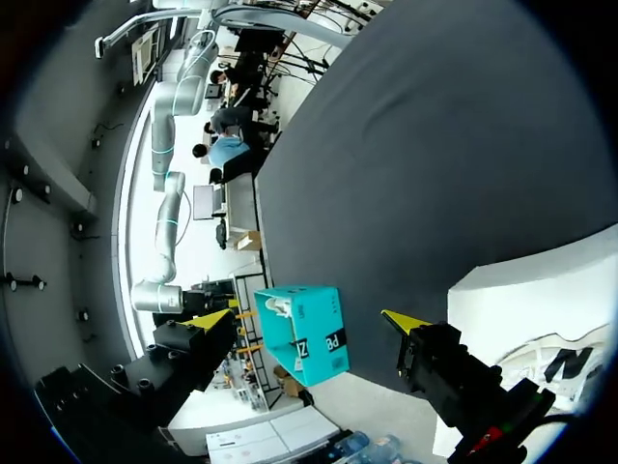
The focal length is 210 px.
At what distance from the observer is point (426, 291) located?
13.11 inches

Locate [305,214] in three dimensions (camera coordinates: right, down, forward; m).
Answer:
(-0.005, -0.080, 0.715)

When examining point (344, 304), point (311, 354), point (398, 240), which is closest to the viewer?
point (398, 240)

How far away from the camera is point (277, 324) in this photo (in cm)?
86.8

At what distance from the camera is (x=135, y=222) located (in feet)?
8.169

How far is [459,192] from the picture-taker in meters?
0.262

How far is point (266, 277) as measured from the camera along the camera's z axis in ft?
11.050

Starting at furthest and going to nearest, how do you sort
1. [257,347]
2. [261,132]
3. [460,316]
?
[261,132] → [257,347] → [460,316]

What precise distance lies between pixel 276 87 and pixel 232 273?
3285 millimetres

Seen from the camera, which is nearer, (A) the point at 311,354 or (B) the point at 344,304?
(A) the point at 311,354

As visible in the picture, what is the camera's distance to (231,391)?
2.635 meters

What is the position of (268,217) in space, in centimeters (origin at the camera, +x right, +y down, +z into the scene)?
(-20.2, -10.5, 106.3)

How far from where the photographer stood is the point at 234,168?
2.177m

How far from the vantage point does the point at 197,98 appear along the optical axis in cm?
45.1

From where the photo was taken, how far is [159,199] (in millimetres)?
2756

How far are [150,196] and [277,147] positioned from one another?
10.187 feet

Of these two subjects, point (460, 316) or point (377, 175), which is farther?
point (377, 175)

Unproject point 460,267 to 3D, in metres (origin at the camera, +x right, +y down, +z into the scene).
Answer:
(0.258, 0.051, 0.271)

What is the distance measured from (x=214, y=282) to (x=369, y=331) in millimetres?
2599

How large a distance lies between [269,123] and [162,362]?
355.7 centimetres

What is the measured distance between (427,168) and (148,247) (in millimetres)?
3573

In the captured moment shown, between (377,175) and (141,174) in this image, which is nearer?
(377,175)

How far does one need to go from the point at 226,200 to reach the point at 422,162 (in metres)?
2.806
